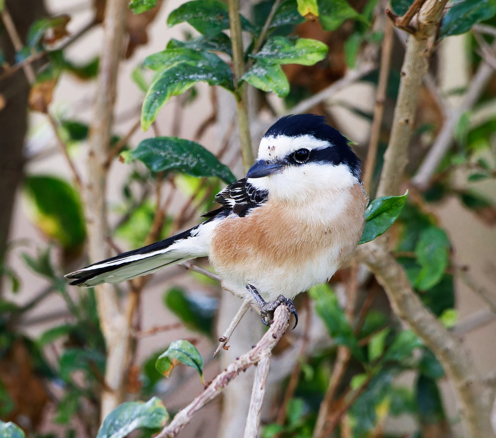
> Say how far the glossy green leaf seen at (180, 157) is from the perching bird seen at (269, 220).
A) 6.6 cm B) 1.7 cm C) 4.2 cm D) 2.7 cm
C
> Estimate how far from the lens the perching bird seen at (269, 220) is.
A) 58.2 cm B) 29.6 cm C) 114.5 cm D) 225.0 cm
B
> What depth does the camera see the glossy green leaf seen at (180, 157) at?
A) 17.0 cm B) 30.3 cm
B
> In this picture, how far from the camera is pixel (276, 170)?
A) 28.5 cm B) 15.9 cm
A
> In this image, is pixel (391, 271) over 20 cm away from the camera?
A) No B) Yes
B
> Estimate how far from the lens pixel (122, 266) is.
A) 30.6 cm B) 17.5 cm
A
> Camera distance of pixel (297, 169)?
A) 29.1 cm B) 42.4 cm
A
